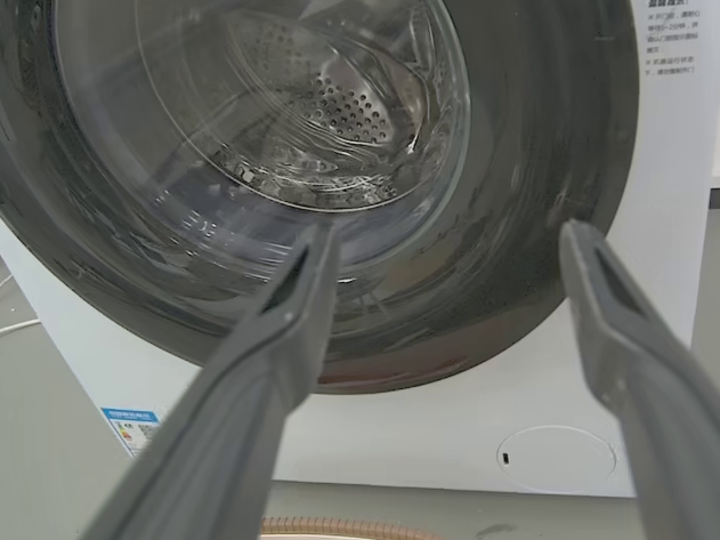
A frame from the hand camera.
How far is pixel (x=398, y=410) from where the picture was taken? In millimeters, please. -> 566 mm
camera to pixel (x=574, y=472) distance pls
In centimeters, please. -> 56.1 cm
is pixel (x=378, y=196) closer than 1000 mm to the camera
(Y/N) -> Y
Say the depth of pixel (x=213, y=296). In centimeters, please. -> 50.1 cm
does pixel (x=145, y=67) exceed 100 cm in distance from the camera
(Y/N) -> N
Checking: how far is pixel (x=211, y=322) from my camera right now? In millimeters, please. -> 503 mm
